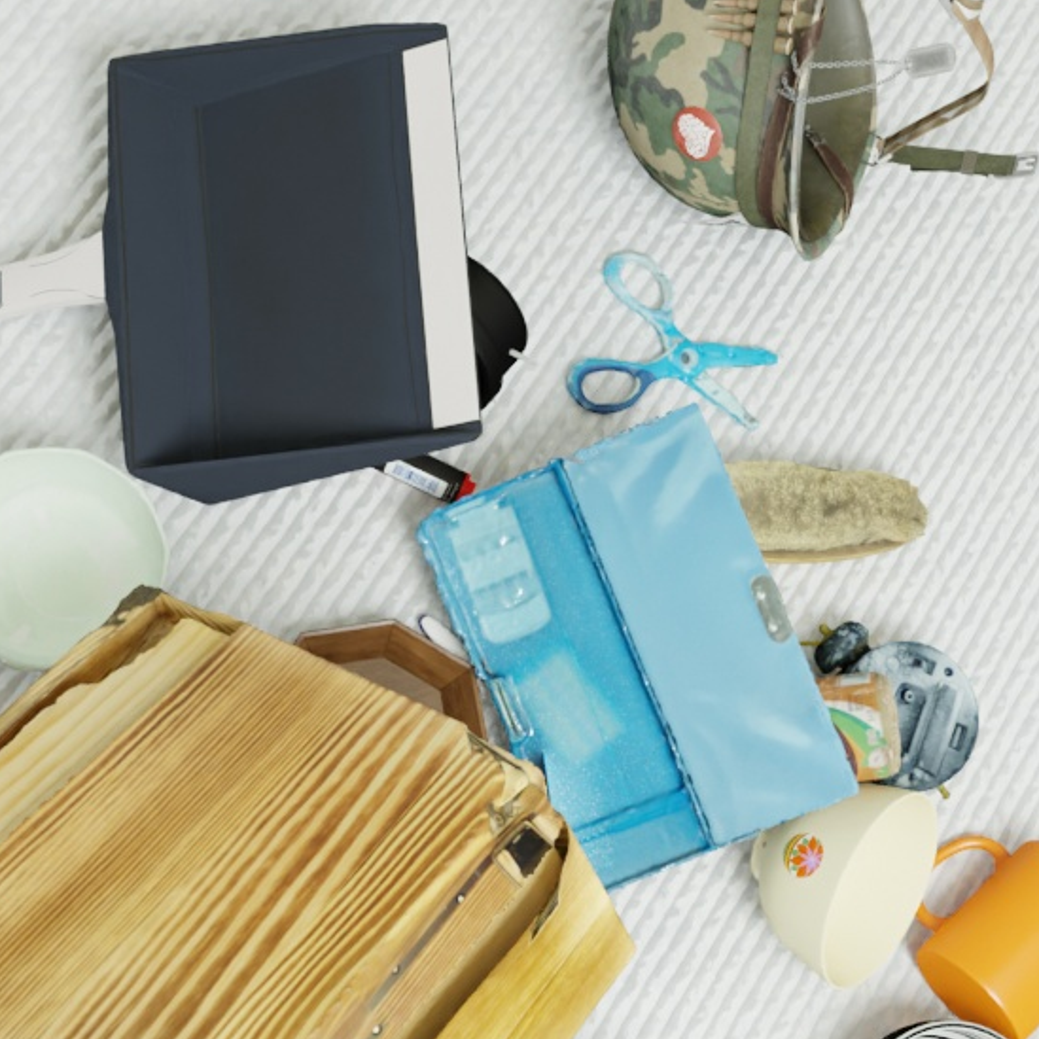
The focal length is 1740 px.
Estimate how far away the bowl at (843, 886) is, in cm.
97.9
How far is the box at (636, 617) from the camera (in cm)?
93.6
